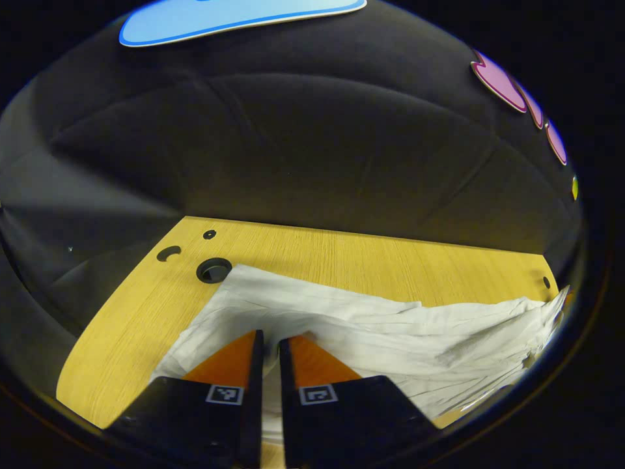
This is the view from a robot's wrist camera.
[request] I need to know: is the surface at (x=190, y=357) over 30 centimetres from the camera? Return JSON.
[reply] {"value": false}
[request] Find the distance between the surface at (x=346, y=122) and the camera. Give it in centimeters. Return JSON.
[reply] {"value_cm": 18.7}
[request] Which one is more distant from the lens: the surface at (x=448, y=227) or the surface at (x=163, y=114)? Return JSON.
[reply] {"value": "surface at (x=448, y=227)"}
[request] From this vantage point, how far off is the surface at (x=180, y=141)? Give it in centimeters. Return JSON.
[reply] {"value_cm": 20.7}
